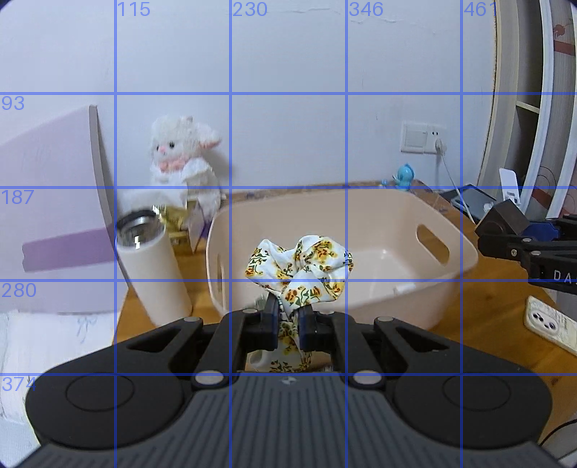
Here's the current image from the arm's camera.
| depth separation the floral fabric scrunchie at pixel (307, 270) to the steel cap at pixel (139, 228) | 11.2 cm. |
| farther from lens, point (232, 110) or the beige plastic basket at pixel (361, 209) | Point (232, 110). |
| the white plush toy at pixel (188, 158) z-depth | 49.4 cm. |
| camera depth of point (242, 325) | 9.2 cm. |
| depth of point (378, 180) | 73.0 cm. |
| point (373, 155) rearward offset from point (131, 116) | 18.4 cm. |
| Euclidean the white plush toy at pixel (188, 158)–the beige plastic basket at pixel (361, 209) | 34.4 cm. |
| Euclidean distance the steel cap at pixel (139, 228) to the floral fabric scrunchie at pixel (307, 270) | 20.4 cm. |
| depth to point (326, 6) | 45.0 cm. |
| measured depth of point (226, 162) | 62.1 cm. |
